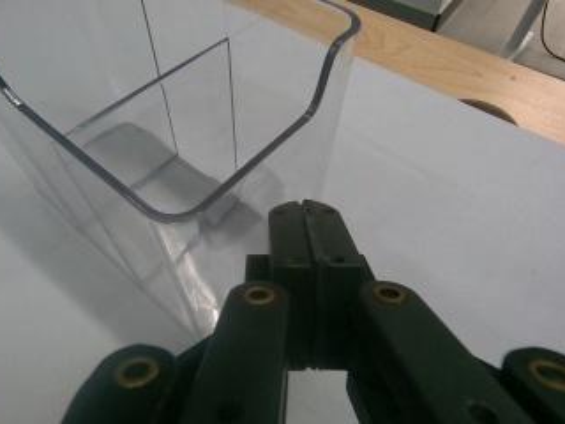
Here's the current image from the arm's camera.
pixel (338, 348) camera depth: 3.1 inches.
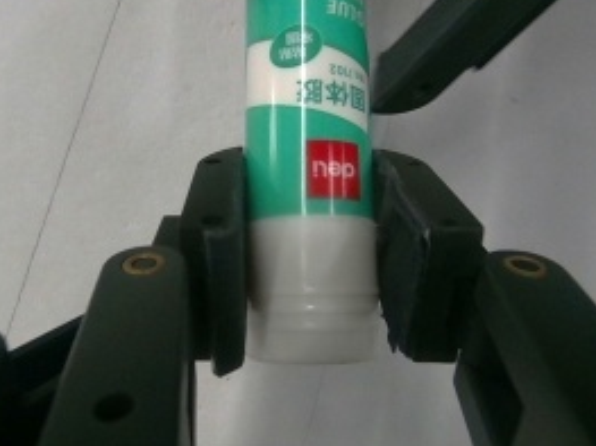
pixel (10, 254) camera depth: 5.6 inches.
